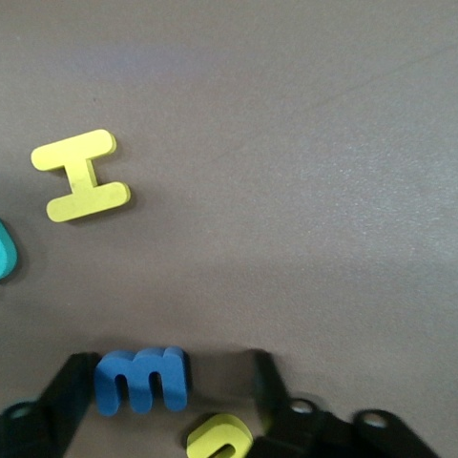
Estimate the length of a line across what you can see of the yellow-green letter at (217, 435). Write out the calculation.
Physical size ≈ 2.6 cm
Edges: (187, 435), (251, 435)
Size in the image = 251 - 187 = 64 px
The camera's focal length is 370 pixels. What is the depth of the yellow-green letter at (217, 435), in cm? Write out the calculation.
Distance from the camera = focal length · physical size / size in the image = 370 · 2.6 / 64 = 15.0 cm
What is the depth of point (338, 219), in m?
0.146
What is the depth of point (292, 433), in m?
0.097
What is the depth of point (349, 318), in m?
0.149
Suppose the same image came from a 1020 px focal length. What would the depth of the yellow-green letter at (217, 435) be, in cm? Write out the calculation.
Distance from the camera = focal length · physical size / size in the image = 1020 · 2.6 / 64 = 41.4 cm
